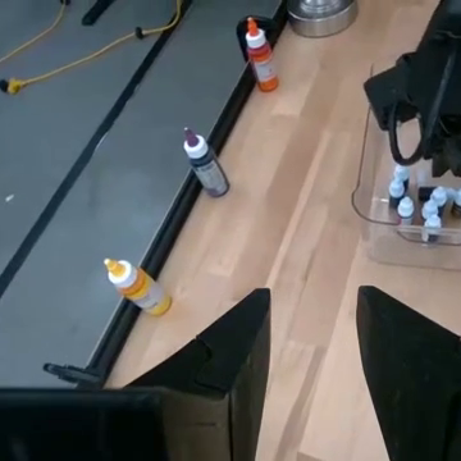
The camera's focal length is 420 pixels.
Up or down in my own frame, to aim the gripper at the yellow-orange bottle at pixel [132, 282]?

Down.

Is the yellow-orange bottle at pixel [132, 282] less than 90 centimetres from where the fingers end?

Yes.

